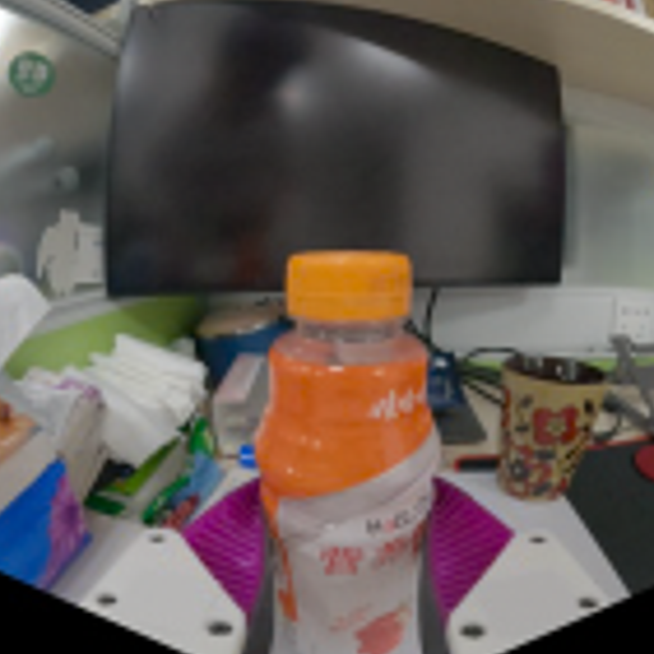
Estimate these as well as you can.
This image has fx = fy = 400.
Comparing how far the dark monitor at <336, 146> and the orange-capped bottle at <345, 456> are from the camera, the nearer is the orange-capped bottle.
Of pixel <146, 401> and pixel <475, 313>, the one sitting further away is pixel <475, 313>.
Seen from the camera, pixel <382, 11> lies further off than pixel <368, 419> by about 0.256 meters.
